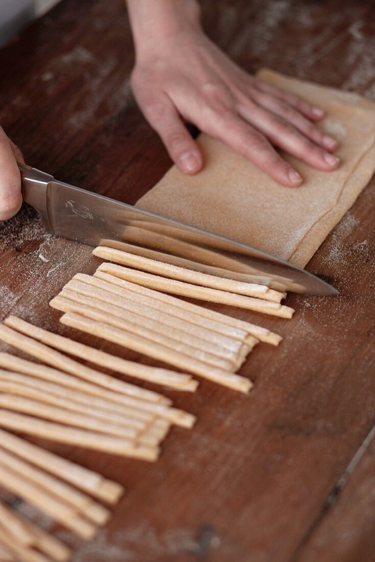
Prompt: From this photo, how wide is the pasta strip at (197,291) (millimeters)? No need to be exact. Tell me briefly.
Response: About 8 millimeters, judging by the image.

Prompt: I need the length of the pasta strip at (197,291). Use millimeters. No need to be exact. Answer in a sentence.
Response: My estimate is 130 millimeters.

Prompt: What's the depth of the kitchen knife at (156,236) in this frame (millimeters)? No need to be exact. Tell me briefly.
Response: 586 millimeters from the camera.

